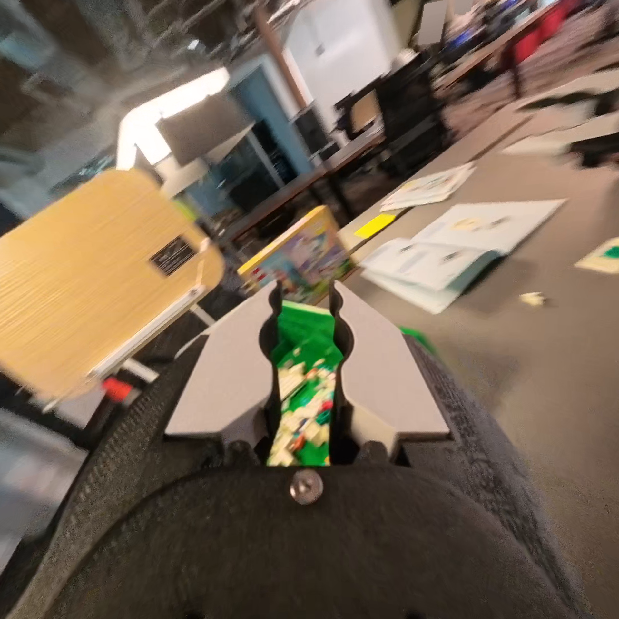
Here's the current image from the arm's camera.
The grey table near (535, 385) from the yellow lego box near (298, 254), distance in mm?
Looks like 368mm.
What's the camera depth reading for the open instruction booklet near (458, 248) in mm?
The camera is 360mm from the open instruction booklet near (458, 248).
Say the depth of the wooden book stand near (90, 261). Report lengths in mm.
I'd estimate 399mm.
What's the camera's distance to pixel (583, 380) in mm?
The camera is 211mm from pixel (583, 380).
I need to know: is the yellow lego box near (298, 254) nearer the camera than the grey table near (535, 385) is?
no
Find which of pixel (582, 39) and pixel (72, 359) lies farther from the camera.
I think pixel (582, 39).
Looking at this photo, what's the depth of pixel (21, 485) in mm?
Pixel (21, 485) sits about 1804mm away.
